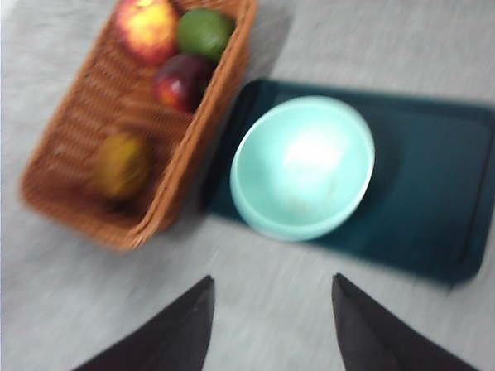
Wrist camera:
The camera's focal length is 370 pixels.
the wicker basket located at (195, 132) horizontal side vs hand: left
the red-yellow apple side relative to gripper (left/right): left
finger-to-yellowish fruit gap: 30.3 cm
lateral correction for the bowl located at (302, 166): right
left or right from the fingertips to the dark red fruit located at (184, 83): left
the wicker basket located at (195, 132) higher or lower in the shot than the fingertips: higher
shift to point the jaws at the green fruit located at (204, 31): 7.0 cm to the left and 9.3 cm up
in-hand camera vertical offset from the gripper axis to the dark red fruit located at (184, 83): 4.3 cm up
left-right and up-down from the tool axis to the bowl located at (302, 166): 3.0 cm to the right and 3.1 cm down
